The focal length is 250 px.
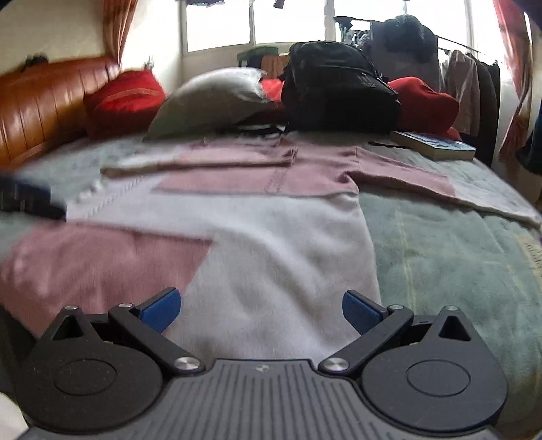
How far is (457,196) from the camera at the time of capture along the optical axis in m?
0.312

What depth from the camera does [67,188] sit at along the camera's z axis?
0.409 metres

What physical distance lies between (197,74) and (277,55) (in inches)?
45.11

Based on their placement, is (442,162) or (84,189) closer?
(84,189)

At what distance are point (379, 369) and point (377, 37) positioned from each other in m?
2.010

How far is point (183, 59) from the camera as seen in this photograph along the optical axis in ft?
7.265

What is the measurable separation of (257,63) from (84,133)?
1364 mm

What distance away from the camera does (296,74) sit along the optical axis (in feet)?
2.015

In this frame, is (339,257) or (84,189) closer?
(339,257)

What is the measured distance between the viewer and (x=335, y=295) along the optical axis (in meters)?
0.175

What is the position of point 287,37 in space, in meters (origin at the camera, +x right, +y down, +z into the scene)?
(0.243, -1.983, 1.975)

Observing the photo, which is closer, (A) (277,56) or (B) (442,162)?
(B) (442,162)

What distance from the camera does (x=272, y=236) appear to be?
0.761 feet

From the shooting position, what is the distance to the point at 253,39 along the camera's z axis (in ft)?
6.608

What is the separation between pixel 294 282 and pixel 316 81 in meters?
0.606

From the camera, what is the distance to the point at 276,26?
6.305 ft

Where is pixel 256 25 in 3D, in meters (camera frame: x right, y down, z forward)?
(-0.063, -2.134, 1.935)
